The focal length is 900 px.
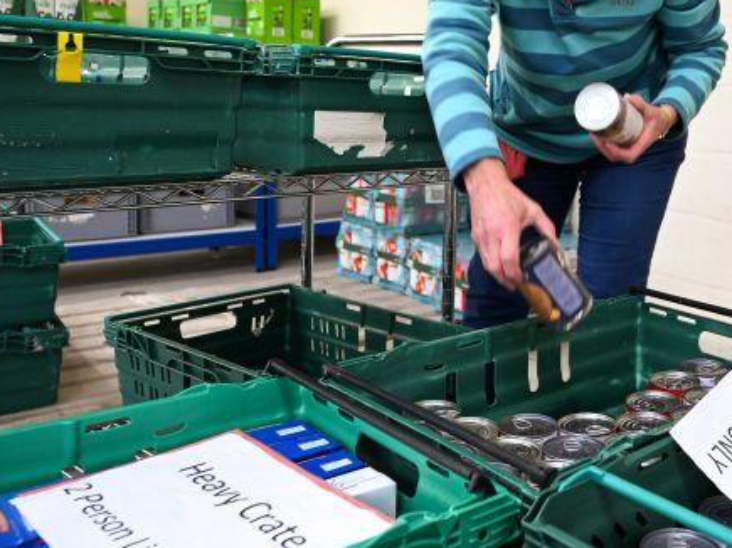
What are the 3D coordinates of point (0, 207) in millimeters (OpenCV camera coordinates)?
(-573, -108, 1603)

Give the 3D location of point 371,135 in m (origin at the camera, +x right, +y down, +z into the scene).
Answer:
(0.02, -0.30, 1.96)

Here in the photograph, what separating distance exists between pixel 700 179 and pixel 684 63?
5.04ft

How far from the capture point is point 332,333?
206 centimetres

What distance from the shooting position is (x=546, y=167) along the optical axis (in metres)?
1.63

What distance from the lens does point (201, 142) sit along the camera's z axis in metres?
1.75

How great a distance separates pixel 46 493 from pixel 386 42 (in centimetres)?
357

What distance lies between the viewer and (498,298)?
1693mm

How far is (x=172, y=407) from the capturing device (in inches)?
39.4

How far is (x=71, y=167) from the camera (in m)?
1.61

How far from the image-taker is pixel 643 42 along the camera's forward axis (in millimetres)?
1464

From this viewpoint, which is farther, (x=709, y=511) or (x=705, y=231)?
(x=705, y=231)

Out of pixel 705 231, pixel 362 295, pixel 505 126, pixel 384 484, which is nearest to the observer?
pixel 384 484

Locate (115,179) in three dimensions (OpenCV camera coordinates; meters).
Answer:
(-0.41, -0.16, 1.66)

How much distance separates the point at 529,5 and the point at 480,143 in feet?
1.16

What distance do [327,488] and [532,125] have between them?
3.07 feet

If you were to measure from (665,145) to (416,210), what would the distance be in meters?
2.46

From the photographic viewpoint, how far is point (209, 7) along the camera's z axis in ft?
14.7

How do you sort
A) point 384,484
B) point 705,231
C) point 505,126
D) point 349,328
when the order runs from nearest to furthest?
point 384,484 → point 505,126 → point 349,328 → point 705,231

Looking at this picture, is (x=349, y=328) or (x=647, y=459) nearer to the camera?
(x=647, y=459)

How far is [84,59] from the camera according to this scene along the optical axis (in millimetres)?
1566

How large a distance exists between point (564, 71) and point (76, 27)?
2.56ft

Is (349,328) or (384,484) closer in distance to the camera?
(384,484)
